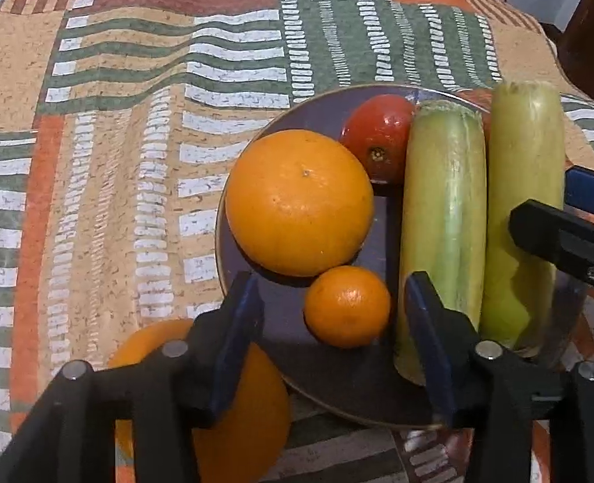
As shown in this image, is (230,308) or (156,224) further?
(156,224)

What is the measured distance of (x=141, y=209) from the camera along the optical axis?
0.552 feet

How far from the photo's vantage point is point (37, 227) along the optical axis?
0.579 feet

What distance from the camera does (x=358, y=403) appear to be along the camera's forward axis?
0.131 m

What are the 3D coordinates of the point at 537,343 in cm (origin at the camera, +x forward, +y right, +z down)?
(12.0, 9.7, 4.6)

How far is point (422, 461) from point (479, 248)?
0.094 m

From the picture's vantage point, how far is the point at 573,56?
136.0 centimetres

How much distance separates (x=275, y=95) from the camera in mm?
236

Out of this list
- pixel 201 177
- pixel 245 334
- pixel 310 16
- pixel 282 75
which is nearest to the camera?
pixel 245 334

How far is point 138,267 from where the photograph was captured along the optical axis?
15.6cm

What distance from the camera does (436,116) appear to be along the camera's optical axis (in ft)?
0.433

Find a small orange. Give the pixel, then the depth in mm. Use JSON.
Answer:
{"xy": [347, 306], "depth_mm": 134}

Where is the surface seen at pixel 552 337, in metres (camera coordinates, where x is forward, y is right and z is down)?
(0.133, 0.117, 0.051)

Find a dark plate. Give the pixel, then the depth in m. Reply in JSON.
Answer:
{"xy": [239, 256], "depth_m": 0.160}

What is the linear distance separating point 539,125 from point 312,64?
189 millimetres

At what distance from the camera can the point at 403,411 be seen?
129 mm

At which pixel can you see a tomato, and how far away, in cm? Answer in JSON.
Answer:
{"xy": [380, 138], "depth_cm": 15.9}

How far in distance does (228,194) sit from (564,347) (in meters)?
0.169

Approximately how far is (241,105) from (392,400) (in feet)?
0.648

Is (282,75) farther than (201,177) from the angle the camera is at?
Yes
